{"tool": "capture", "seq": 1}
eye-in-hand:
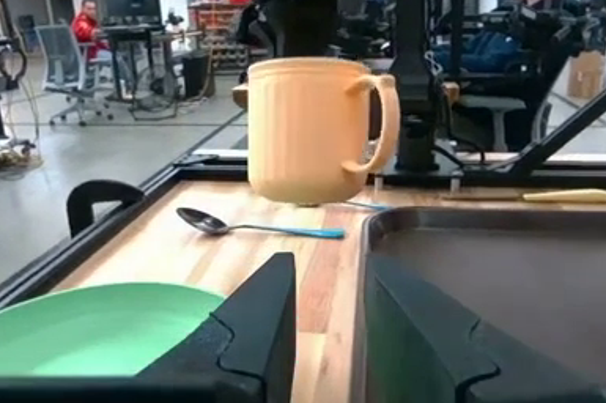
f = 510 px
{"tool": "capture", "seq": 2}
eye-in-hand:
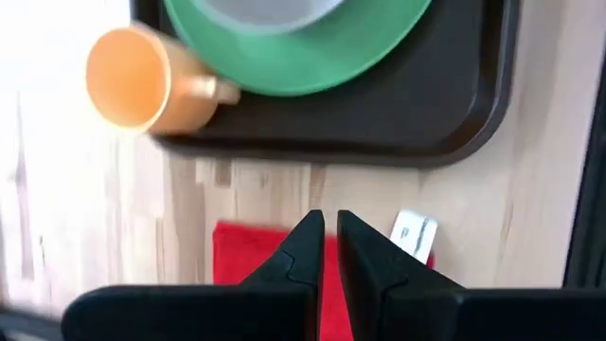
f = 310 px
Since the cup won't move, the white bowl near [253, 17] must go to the left in the image to meet it.
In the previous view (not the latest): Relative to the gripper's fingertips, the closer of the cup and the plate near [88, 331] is the cup.
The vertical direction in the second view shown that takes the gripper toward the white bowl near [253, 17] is up.
